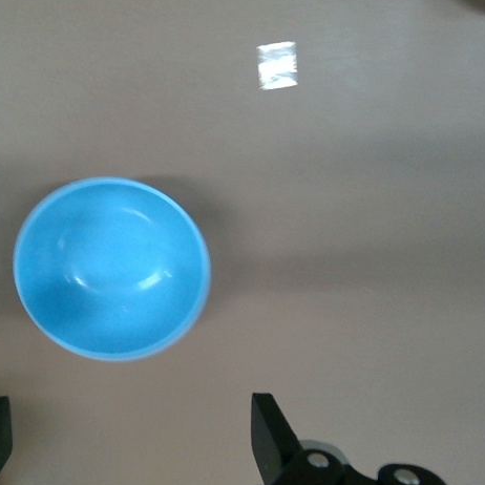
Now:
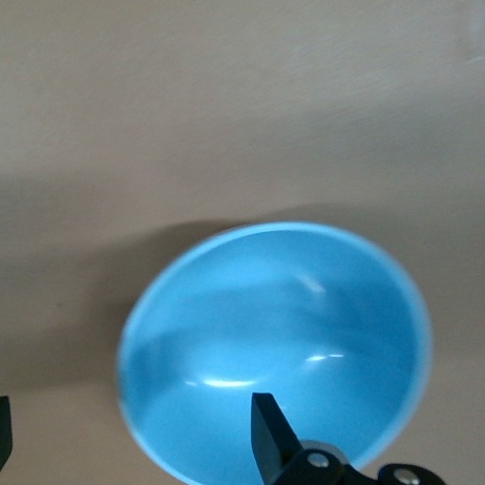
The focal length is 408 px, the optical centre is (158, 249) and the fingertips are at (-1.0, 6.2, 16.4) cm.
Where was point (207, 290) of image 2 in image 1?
[79, 217]
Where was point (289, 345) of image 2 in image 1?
[134, 266]
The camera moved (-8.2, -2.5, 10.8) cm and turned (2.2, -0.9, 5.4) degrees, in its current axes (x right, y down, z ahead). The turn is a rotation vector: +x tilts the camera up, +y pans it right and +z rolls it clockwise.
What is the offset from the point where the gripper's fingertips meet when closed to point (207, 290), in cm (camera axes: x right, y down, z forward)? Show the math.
Match in image 1: (79, 217)
Lens distortion: small
Corrected for the turn = (79, 217) rotated by (-2.2, 0.9, -5.4) degrees = (84, 240)
Parallax in x = 84 - 207 = -123 px
Pixels from centre = 84 - 158 = -74 px
Depth = (focal length × move right - pixels from centre × move ahead) / parallax = (408 × (-8.2) - (-74) × 10.8) / (-123) = (-3345.6 - (-799.2)) / (-123) = -2546.4 / (-123) = 20.7 cm
Right of the camera = (x - centre x) × depth / focal length = (207 - 158) × 20.7 / 408 = 2.5 cm
Down from the camera = (y - centre y) × depth / focal length = (290 - 249) × 20.7 / 408 = 2.1 cm
From the fingertips = (right, down, depth) - fingertips = (2.5, 2.1, 20.7) - (-1.0, 6.2, 16.4) = (3.5, -4.1, 4.3) cm
Between the fingers? no
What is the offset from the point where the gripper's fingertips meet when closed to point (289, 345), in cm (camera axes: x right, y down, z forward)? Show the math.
Match in image 1: (134, 266)
Lens distortion: small
Corrected for the turn = (134, 266) rotated by (-2.2, 0.9, -5.4) degrees = (143, 284)
Parallax in x = 143 - 289 = -146 px
Pixels from centre = 143 - 158 = -15 px
Depth = (focal length × move right - pixels from centre × move ahead) / parallax = (408 × (-8.2) - (-15) × 10.8) / (-146) = (-3345.6 - (-162)) / (-146) = -3183.6 / (-146) = 21.8 cm
Right of the camera = (x - centre x) × depth / focal length = (289 - 158) × 21.8 / 408 = 7.0 cm
Down from the camera = (y - centre y) × depth / focal length = (345 - 249) × 21.8 / 408 = 5.1 cm
From the fingertips = (right, down, depth) - fingertips = (7.0, 5.1, 21.8) - (-1.0, 6.2, 16.4) = (8.0, -1.1, 5.4) cm
Between the fingers? no
